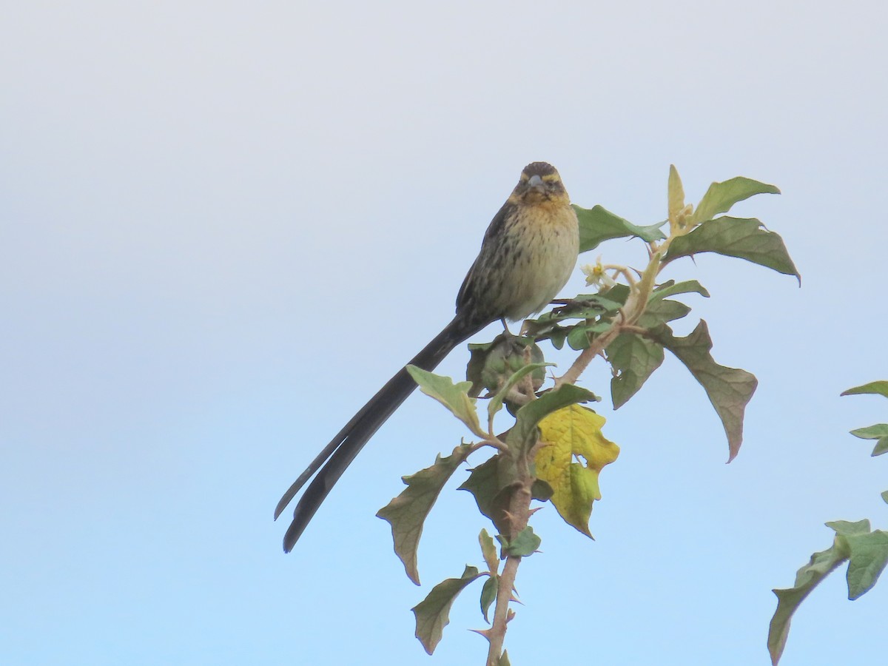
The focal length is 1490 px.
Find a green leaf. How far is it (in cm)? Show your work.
Position in the image: (419, 506)
Edges: (396, 552), (462, 444)
Size in pixels = √((462 − 396)² + (552 − 444)²) = 127 px
Actual size ≈ 8.0 cm
Distance from the camera = focal length × actual size ÷ size in pixels = 1490 × 8.0 ÷ 127 = 93.9 cm
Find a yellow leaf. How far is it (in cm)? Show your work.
Position in the image: (568, 471)
Edges: (573, 405), (578, 529)
Size in pixels = √((578 − 573)² + (529 − 405)²) = 124 px
Actual size ≈ 7.9 cm
Distance from the camera = focal length × actual size ÷ size in pixels = 1490 × 7.9 ÷ 124 = 94.9 cm
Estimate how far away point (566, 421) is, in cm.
95.4
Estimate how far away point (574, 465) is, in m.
0.944
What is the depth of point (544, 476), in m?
0.942
